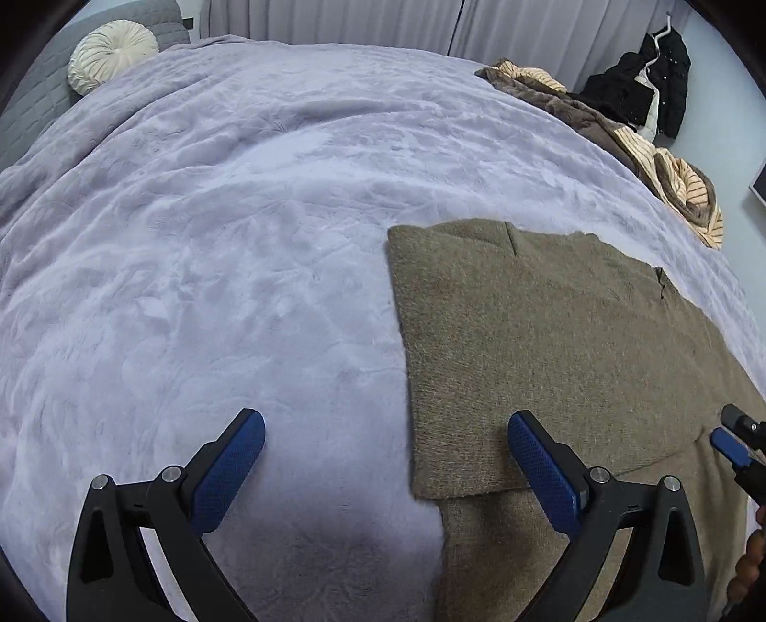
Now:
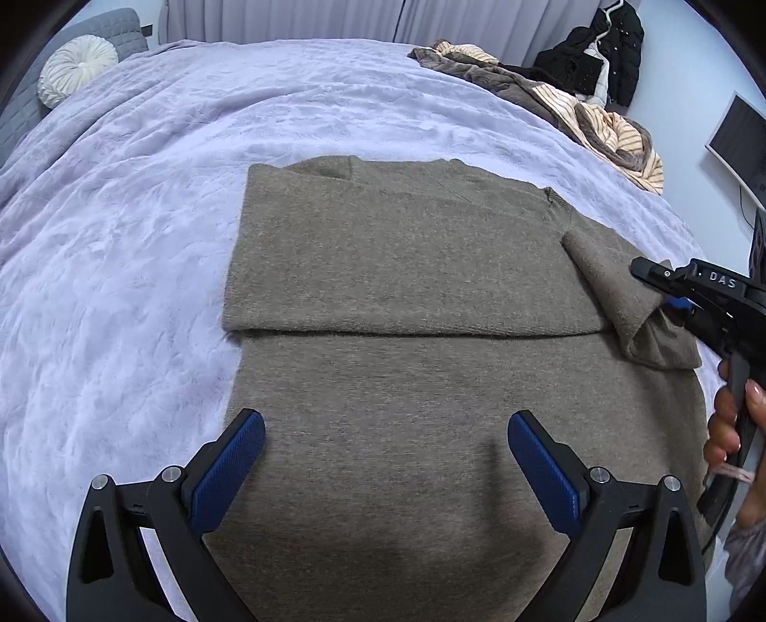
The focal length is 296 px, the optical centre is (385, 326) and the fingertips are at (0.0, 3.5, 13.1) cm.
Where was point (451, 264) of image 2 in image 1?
[619, 390]
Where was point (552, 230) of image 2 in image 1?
[669, 327]
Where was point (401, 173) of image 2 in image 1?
[555, 252]
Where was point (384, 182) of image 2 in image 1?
[545, 267]
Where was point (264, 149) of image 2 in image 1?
[395, 191]
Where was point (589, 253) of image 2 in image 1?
[691, 348]
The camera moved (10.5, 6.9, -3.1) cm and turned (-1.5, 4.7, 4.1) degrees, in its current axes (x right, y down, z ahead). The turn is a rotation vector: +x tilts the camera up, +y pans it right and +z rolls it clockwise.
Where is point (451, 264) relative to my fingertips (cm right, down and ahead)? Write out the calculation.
Same point in image 1: (619, 390)
Lens distortion: too large to triangulate
Estimated depth ≈ 19.3 cm
Right of the camera ≈ 4.4 cm
Down from the camera ≈ -4.2 cm
From the fingertips = (right, down, depth) - fingertips = (4.4, -4.2, 19.3) - (0.0, 3.5, 13.1) = (4.4, -7.7, 6.2) cm
If I closed now, would that point be between the fingertips? no
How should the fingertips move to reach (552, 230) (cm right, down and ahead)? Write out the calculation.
Same point in image 1: (669, 327)
Lens distortion: too large to triangulate
Estimated depth ≈ 24.5 cm
Right of the camera ≈ 16.3 cm
Down from the camera ≈ -9.3 cm
From the fingertips = (right, down, depth) - fingertips = (16.3, -9.3, 24.5) - (0.0, 3.5, 13.1) = (16.3, -12.8, 11.4) cm
If I closed now, would that point be between the fingertips? no
